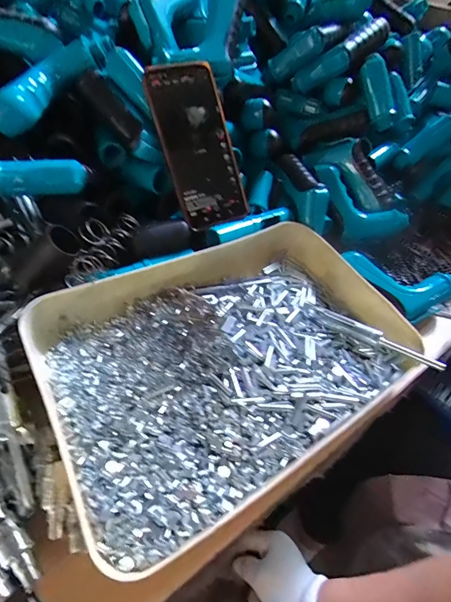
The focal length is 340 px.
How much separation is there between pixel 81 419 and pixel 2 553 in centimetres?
9.8

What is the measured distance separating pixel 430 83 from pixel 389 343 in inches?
17.20

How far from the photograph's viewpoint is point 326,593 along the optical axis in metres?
0.363

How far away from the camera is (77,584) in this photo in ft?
0.793

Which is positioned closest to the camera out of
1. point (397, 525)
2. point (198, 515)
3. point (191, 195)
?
point (198, 515)

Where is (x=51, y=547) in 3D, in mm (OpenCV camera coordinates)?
(-128, 181, 252)

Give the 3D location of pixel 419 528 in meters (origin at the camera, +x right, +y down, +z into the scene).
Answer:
(0.226, 0.265, 0.401)

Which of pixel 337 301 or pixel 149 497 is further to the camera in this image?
pixel 337 301

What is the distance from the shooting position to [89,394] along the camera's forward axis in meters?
0.285

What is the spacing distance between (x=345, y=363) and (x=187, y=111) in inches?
11.85

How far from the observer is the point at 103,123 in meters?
0.367

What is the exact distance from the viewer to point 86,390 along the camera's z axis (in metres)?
0.289

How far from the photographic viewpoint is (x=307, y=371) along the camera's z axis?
30.7cm

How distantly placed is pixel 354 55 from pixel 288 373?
0.420 metres

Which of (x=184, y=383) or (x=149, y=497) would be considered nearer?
(x=149, y=497)

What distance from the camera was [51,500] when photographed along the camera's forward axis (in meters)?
0.256

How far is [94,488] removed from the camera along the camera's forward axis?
0.768 ft

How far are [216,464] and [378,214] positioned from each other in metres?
0.367

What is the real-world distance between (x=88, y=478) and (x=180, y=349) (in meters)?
0.127

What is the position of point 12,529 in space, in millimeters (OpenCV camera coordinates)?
(-152, 163, 246)

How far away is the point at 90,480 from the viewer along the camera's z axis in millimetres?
237

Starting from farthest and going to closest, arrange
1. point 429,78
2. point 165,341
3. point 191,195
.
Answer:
point 429,78 > point 191,195 > point 165,341
